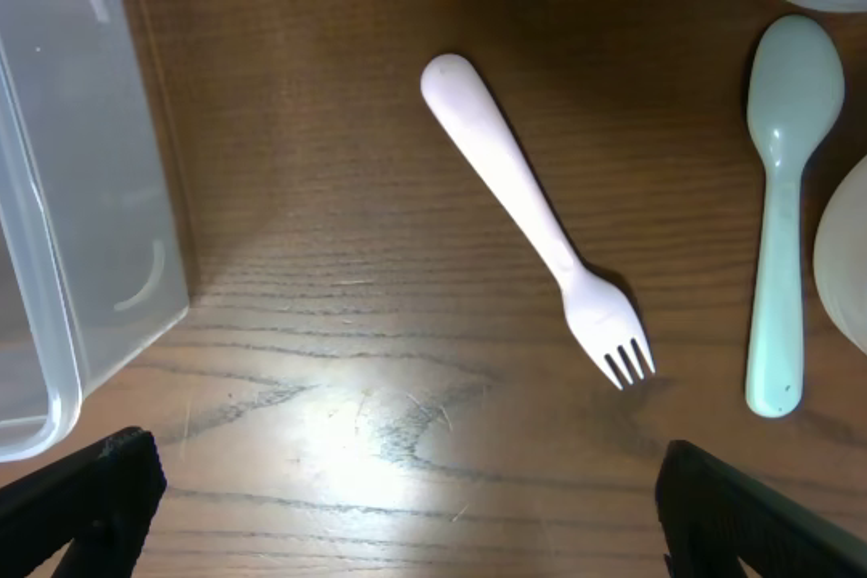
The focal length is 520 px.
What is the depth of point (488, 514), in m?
0.250
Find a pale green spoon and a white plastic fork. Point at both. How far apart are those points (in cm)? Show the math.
Pale green spoon: pixel (797, 85), depth ≈ 19.0 cm
White plastic fork: pixel (604, 323), depth ≈ 21.6 cm
Difference in the image plane ≈ 10.8 cm
Depth difference = 21.6 - 19.0 = 2.6 cm
Distance = √(difference in the image plane² + depth difference²) = √(10.8² + 2.6²) = 11.1 cm
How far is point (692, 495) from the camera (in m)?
0.083
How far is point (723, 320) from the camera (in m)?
0.220
